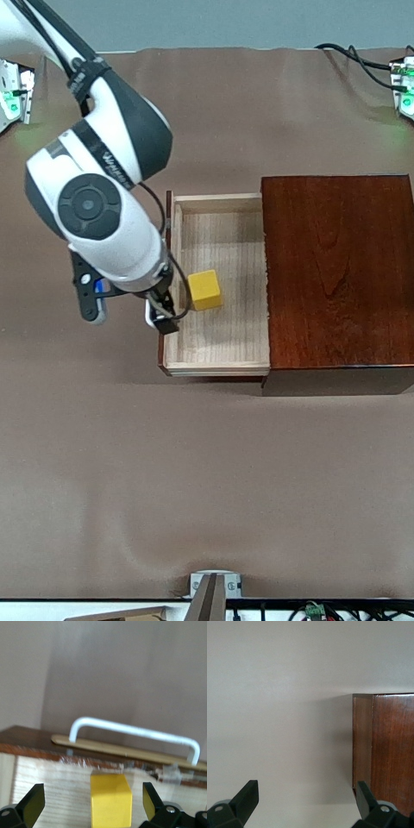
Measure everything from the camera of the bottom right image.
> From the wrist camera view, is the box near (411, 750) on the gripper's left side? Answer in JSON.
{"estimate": false}
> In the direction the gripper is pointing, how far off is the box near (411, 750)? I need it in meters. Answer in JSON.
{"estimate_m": 0.203}
